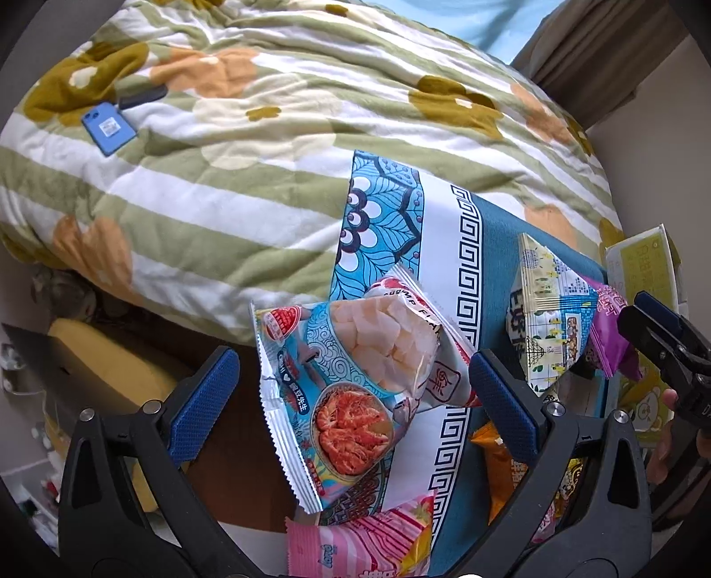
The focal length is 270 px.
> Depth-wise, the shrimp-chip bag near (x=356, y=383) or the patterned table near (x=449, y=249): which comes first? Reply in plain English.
Depth-wise, of the shrimp-chip bag near (x=356, y=383) and the patterned table near (x=449, y=249), the nearer is the shrimp-chip bag.
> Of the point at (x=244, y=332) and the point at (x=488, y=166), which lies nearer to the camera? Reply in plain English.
Of the point at (x=244, y=332) and the point at (x=488, y=166), the one in front from the camera's view is the point at (x=244, y=332).
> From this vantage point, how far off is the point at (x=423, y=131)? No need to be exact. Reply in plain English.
Judging by eye, the point at (x=423, y=131) is 0.48 m from the camera.
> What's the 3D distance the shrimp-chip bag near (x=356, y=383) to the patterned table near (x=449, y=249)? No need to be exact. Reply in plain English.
In the real scene, the shrimp-chip bag near (x=356, y=383) and the patterned table near (x=449, y=249) are separated by 0.15 m, point to point.
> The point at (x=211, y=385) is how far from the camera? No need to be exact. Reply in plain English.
The scene depth at the point at (x=211, y=385) is 0.08 m.
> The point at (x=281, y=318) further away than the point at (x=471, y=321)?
no
